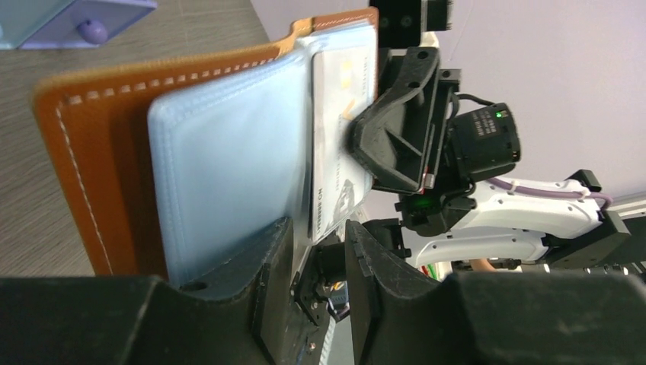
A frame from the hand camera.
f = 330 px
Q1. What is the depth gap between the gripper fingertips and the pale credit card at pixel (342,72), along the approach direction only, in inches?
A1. 1.7 inches

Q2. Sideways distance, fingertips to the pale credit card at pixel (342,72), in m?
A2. 0.012 meters to the right

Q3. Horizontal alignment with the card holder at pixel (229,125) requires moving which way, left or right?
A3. Left

